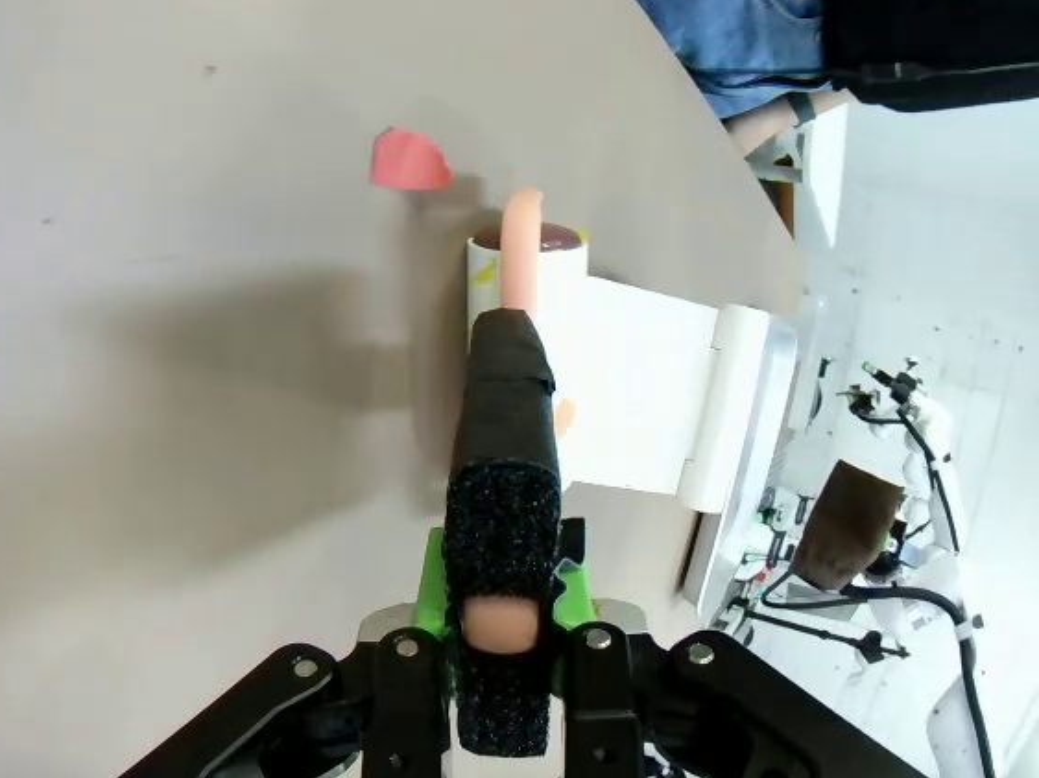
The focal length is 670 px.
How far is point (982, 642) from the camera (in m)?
0.76
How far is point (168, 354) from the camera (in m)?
0.16
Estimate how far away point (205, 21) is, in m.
0.15
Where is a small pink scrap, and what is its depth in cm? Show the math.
Location: (408, 161)
Edges: (408, 190), (417, 133)
Span in pixels = sqrt((417 - 408)^2 + (190 - 133)^2) = 58 px
Real span: about 2.0 cm
Distance = focal length * real span / span in pixels = 670 * 2.0 / 58 = 23.1 cm
